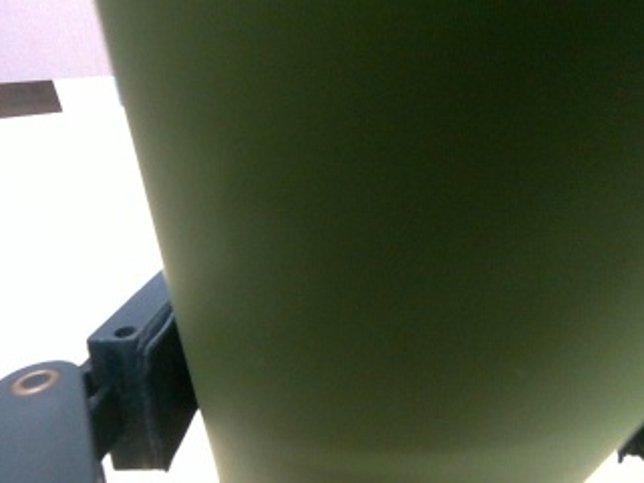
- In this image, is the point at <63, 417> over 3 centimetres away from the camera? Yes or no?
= yes
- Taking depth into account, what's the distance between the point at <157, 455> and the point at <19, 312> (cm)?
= 13.6
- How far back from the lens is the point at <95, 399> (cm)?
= 6.7
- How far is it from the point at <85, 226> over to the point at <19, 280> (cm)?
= 4.0
